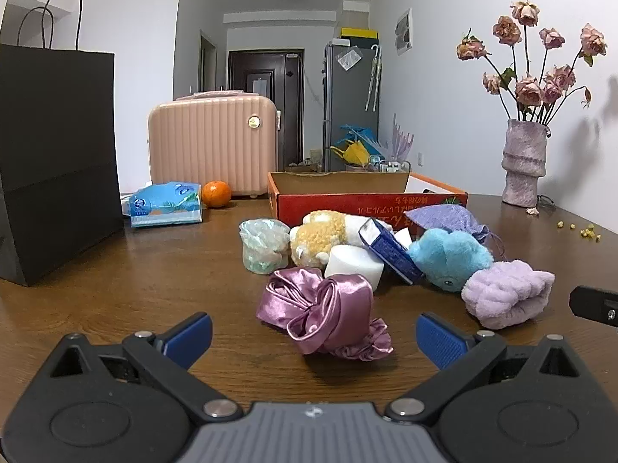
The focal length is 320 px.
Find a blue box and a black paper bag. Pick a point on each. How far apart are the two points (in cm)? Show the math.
Blue box: at (388, 254), depth ≈ 33.3 cm
Black paper bag: at (48, 156), depth ≈ 32.0 cm
Offset in the image plane ≈ 47.0 cm
Depth offset = 33.3 - 32.0 = 1.3 cm
Straight-line distance = sqrt(offset in the image plane^2 + depth offset^2) = sqrt(47.0^2 + 1.3^2) = 47.0 cm
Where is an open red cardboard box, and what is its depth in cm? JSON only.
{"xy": [360, 201], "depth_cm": 47.0}
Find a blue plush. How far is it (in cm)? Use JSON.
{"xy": [448, 256], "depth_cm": 30.1}
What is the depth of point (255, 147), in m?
0.68
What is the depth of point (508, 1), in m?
0.87
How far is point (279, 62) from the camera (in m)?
4.43
